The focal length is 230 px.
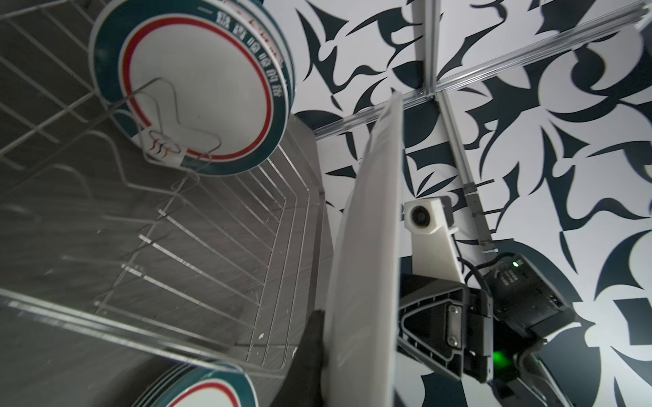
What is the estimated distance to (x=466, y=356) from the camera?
18.4cm

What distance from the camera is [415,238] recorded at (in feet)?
0.779

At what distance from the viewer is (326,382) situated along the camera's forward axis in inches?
2.46

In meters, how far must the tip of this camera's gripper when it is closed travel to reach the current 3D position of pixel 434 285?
0.129

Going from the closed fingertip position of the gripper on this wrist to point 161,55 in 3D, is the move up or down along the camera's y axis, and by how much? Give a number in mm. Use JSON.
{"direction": "up", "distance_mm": 178}

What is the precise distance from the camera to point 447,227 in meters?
0.224

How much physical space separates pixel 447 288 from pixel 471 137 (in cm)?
66.6

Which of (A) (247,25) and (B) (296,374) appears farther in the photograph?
(A) (247,25)

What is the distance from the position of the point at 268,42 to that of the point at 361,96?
557 millimetres

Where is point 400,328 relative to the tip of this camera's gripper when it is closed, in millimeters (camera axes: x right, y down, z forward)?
(47, 37, 66)

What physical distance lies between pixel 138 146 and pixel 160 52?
0.110 meters

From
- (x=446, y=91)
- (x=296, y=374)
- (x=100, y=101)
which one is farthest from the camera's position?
(x=446, y=91)

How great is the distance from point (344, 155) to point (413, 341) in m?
0.730

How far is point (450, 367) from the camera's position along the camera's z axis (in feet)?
0.572

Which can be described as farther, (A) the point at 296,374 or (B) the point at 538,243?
(B) the point at 538,243

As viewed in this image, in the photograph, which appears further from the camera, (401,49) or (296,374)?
(401,49)

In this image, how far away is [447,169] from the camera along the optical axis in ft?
2.379

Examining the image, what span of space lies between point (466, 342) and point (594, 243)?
0.683m

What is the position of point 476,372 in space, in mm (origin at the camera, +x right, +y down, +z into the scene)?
(111, 131, 179)

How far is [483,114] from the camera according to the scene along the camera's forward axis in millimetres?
706

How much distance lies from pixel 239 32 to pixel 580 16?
2.855 feet

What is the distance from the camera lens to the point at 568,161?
0.620 m

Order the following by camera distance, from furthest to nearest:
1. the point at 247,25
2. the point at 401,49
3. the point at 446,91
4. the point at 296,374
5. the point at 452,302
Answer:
the point at 446,91 > the point at 401,49 > the point at 247,25 > the point at 452,302 > the point at 296,374

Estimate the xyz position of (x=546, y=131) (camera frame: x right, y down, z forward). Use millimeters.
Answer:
(601, -167, 646)

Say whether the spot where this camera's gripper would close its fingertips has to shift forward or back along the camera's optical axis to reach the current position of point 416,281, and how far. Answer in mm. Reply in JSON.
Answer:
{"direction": "forward", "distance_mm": 123}

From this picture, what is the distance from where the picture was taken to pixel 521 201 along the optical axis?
0.644 m

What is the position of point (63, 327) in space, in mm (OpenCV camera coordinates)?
(-223, 102, 187)
